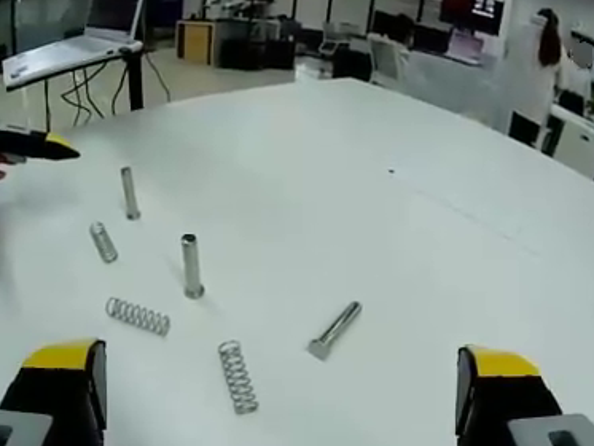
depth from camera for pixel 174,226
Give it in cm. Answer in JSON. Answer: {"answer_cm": 33.4}
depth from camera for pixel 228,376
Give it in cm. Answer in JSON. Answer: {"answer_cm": 21.0}
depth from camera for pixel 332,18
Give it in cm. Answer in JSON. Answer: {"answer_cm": 546.8}
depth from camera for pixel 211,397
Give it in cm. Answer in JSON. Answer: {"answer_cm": 19.5}
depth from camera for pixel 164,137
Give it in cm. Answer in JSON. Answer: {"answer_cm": 52.0}
